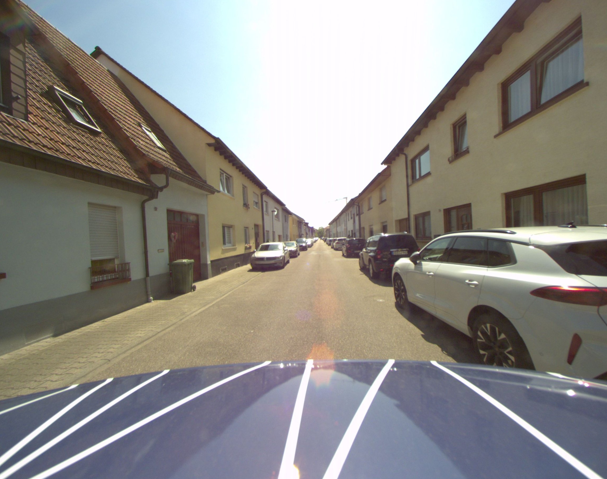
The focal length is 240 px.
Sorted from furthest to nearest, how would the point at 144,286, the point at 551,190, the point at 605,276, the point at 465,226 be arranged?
the point at 465,226 → the point at 144,286 → the point at 551,190 → the point at 605,276

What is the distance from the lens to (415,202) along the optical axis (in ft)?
38.3

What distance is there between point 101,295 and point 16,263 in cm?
161

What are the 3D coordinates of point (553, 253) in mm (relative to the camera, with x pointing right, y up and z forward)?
(2346, -134, 2173)

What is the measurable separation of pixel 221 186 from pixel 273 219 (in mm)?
11505

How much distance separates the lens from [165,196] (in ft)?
26.2

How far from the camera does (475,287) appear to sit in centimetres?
264

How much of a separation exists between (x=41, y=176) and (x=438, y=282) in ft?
21.8

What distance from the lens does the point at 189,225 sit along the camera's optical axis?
414 inches

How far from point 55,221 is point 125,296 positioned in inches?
90.2

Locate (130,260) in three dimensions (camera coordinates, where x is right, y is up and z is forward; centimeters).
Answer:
(-450, -56, 640)

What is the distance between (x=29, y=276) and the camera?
4.22 metres

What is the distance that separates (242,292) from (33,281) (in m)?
4.84

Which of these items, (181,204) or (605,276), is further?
(181,204)

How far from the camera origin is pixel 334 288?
7.84m

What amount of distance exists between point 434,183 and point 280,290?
7.53 m

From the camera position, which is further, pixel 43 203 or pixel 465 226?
pixel 465 226

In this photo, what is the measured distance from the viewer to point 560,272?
1.93m

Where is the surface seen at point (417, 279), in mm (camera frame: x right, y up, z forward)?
(1965, -682, 4037)

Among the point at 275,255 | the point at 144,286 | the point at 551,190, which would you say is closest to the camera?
the point at 551,190

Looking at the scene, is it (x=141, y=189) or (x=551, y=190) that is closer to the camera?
(x=551, y=190)

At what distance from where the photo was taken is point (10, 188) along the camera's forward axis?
4.04m

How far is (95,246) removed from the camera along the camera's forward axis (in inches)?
220
